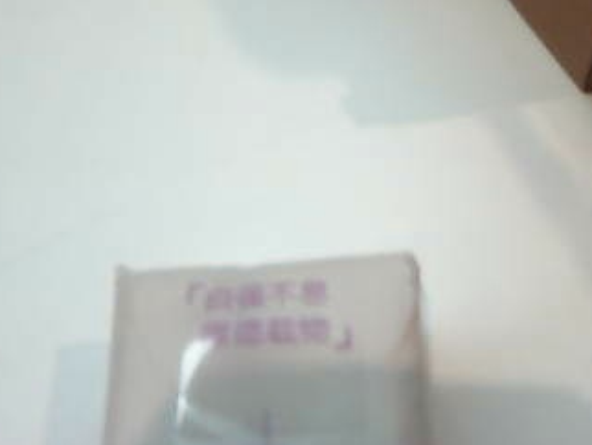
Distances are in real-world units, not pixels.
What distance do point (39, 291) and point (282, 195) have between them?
5.4cm

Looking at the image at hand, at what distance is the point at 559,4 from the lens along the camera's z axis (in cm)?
19.1

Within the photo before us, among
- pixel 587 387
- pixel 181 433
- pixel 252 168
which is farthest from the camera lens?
pixel 252 168

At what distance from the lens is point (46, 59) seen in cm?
21.0

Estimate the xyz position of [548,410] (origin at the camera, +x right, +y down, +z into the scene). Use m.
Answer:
(0.049, 0.036, 0.160)

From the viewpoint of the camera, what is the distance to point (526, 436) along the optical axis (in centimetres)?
15.7

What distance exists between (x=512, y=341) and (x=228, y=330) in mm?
63

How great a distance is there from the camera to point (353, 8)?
0.707ft

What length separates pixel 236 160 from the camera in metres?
0.192

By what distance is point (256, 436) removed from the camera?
127 mm

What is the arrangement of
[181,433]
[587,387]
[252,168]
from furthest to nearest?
[252,168] → [587,387] → [181,433]

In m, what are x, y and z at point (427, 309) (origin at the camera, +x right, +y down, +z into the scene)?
(0.027, 0.018, 0.172)

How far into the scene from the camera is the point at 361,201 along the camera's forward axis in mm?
185

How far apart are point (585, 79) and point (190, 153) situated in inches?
3.76

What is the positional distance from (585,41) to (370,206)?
0.063 m

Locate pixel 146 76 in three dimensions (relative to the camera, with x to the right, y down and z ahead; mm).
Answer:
(-36, -36, 206)

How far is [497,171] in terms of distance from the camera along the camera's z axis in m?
0.188

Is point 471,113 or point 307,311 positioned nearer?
point 307,311

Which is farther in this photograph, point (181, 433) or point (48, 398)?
point (48, 398)

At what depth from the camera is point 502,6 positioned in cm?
21.4

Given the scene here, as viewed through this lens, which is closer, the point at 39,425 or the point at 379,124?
the point at 39,425

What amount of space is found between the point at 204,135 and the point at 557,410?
9.9cm

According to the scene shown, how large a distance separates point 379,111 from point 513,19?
4.7 centimetres
